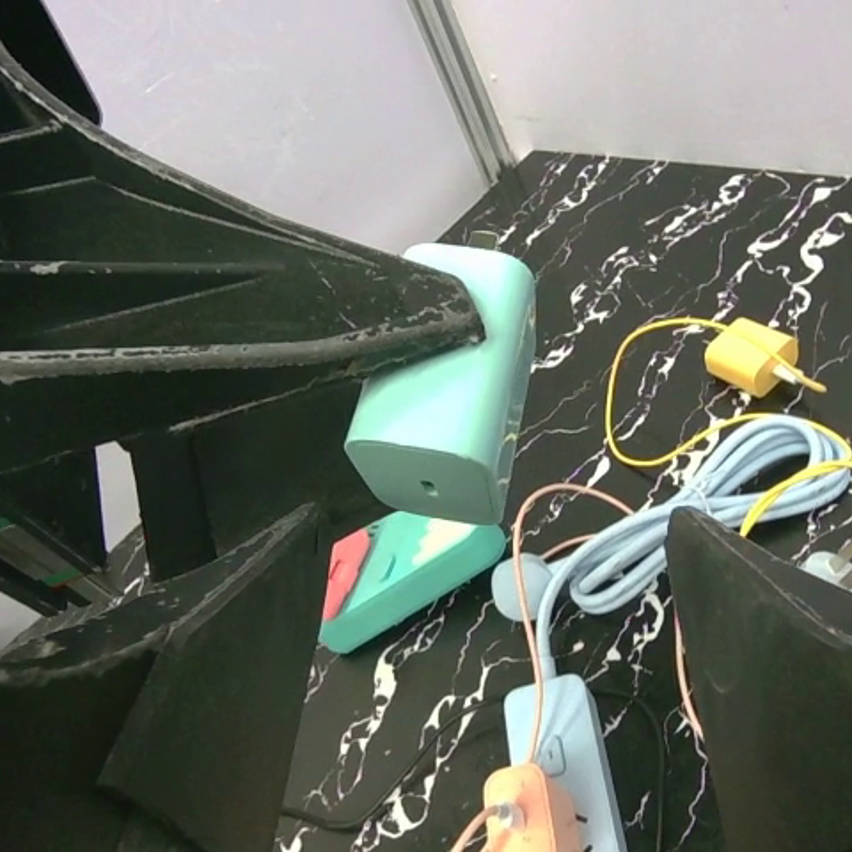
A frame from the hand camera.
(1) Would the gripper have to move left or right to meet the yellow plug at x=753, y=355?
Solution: right
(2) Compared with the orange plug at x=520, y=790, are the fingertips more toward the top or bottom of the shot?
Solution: top
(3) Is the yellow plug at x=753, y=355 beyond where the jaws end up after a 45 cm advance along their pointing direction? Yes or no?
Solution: no
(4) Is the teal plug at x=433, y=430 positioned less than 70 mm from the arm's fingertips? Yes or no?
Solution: yes
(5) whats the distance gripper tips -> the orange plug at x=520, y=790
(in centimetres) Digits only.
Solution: 18.5
